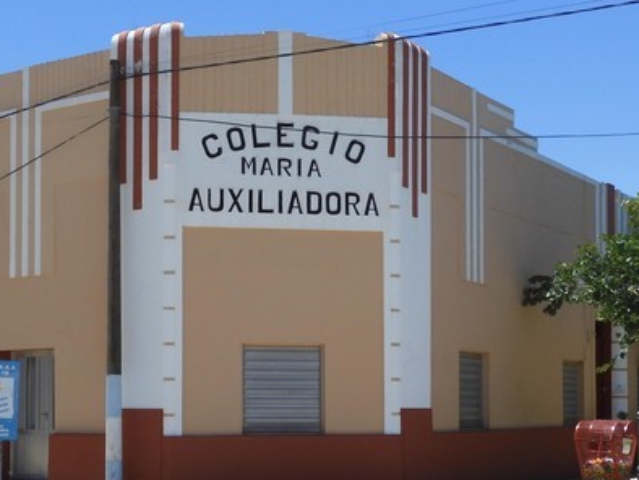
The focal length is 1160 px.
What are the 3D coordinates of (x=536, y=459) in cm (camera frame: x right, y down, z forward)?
(440, 446, 2363)

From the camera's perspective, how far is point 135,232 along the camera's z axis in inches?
751

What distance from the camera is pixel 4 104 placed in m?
21.3

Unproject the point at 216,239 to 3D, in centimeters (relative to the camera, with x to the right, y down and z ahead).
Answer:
(-168, -1, 1898)

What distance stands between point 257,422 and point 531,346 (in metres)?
7.71

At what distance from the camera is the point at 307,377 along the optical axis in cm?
1917

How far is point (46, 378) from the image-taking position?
66.7 feet

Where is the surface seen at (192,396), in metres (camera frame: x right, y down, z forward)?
(-2.05, 2.52, 18.55)

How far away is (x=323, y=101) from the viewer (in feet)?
64.6

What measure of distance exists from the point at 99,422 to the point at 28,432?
2.00 m

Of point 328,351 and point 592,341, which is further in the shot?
point 592,341

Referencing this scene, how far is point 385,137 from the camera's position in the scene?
19.9m

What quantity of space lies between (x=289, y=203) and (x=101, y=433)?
4943 millimetres

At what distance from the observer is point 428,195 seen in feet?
67.4

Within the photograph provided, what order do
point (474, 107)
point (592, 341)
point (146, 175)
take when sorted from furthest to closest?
point (592, 341) > point (474, 107) > point (146, 175)

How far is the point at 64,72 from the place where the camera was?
20534 millimetres

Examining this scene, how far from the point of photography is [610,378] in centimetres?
2795

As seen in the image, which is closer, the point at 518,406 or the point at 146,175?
the point at 146,175

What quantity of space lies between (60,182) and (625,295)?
1036 centimetres

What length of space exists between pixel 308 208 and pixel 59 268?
450 cm

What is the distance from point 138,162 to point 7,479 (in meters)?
6.23

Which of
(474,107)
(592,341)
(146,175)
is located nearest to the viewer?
(146,175)

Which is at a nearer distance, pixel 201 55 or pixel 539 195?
pixel 201 55
